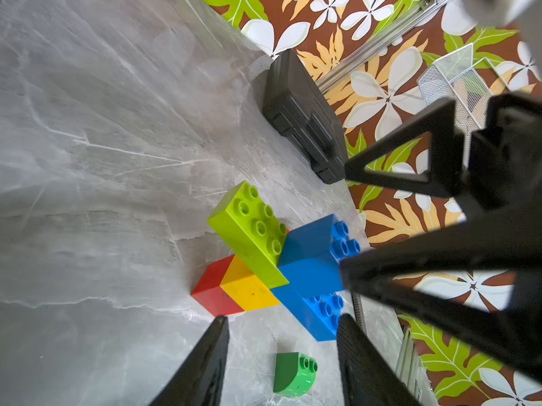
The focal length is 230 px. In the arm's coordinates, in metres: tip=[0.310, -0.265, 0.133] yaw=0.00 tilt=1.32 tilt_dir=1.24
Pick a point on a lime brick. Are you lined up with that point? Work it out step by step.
Lime brick: pixel (251, 233)
Spot straight below the gripper: (143, 357)
Offset right in the picture ≈ -0.001 m
Offset up in the picture ≈ 0.051 m
Picture right, in the arm's axes = (cos(yaw), sin(yaw)) = (cos(0.00), sin(0.00)) = (1.000, 0.000)
Picture up, in the arm's axes = (-sin(yaw), cos(yaw)) = (0.000, 1.000)
Move = offset right * picture right + offset up * picture up = -0.001 * (1.000, 0.000) + 0.051 * (0.000, 1.000) = (-0.001, 0.051) m
New position = tip + move = (0.310, -0.265) + (-0.001, 0.051) = (0.309, -0.214) m
Distance to move = sqrt((-0.001)^2 + 0.051^2) = 0.051 m
Lined up (within 0.02 m)? 0.051 >= 0.02, so no
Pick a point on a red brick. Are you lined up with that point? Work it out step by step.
Red brick: pixel (215, 290)
Spot straight below the gripper: (143, 357)
Offset right in the picture ≈ 0.026 m
Offset up in the picture ≈ 0.041 m
Picture right, in the arm's axes = (cos(yaw), sin(yaw)) = (cos(0.00), sin(0.00)) = (1.000, 0.000)
Picture up, in the arm's axes = (-sin(yaw), cos(yaw)) = (0.000, 1.000)
Move = offset right * picture right + offset up * picture up = 0.026 * (1.000, 0.000) + 0.041 * (0.000, 1.000) = (0.026, 0.041) m
New position = tip + move = (0.310, -0.265) + (0.026, 0.041) = (0.336, -0.224) m
Distance to move = sqrt(0.026^2 + 0.041^2) = 0.049 m
Lined up (within 0.02 m)? 0.049 >= 0.02, so no
